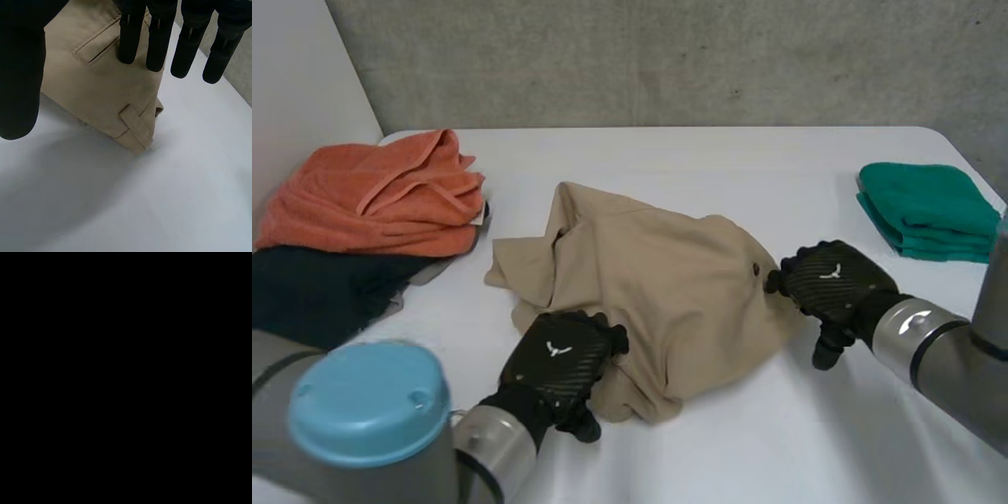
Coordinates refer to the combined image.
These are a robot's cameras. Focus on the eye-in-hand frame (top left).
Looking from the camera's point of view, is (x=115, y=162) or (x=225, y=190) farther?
(x=225, y=190)

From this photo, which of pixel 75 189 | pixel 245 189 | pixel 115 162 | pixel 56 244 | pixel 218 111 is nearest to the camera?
pixel 56 244

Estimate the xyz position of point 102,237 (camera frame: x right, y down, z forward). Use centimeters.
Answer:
(-1.7, 8.0, 14.9)

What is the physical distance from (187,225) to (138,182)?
63 mm

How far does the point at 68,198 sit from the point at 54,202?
0.035 ft

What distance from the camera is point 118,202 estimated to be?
172 millimetres

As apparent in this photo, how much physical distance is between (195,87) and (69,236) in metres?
0.368

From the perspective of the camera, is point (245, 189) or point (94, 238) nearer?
point (94, 238)

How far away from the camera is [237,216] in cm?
24.6

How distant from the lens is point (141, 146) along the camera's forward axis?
214 millimetres

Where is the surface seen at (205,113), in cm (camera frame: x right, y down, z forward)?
(14.4, -2.3, 37.3)

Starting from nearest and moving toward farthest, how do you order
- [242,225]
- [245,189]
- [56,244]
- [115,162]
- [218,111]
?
[56,244] → [115,162] → [242,225] → [245,189] → [218,111]

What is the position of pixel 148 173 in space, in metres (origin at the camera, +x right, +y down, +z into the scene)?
(0.022, 0.048, 0.208)

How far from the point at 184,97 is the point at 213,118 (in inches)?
2.79

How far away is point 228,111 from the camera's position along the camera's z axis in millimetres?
448

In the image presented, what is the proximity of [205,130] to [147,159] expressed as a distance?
0.156 metres

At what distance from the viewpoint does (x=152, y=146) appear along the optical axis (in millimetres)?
237

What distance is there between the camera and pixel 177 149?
25.8 cm

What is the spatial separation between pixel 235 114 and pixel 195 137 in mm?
228

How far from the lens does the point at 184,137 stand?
0.284 meters

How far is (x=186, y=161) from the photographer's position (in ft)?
0.836

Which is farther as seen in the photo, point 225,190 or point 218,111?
point 218,111

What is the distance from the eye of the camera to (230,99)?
0.515 m
